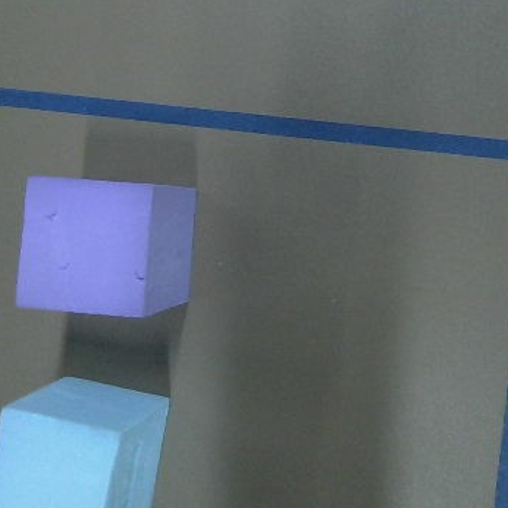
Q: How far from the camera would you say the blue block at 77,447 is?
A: Roughly 30.2 centimeters from the viewpoint.
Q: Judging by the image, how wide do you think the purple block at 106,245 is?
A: Looks like 8.4 centimeters.
